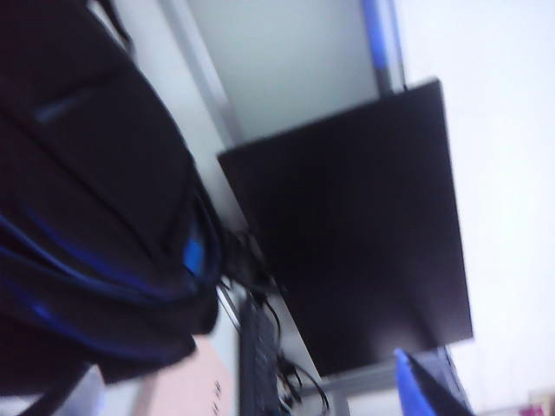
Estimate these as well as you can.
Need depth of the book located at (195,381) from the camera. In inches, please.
~17.5 in
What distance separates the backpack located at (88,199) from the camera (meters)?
~0.193 m
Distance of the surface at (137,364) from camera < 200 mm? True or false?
false
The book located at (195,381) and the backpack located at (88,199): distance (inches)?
~12.7 in
